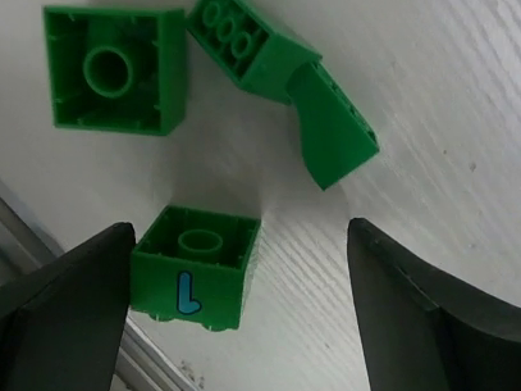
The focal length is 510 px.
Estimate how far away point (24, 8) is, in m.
0.149
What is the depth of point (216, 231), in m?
0.155
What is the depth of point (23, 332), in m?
0.078
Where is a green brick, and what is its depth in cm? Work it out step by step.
Pixel: (257, 51)
Opposite edges: (226, 72), (268, 17)
Span in pixels = √((268 - 226)² + (72 - 17)²) = 69 px
Actual span ≈ 1.7 cm
Distance from the camera = focal length × actual span / span in pixels = 510 × 1.7 / 69 = 12.6 cm
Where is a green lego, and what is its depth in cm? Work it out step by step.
Pixel: (118, 62)
Opposite edges: (49, 69), (186, 72)
Span in pixels = √((186 - 49)² + (72 - 69)²) = 137 px
Actual span ≈ 3.5 cm
Distance from the camera = focal length × actual span / span in pixels = 510 × 3.5 / 137 = 13.0 cm
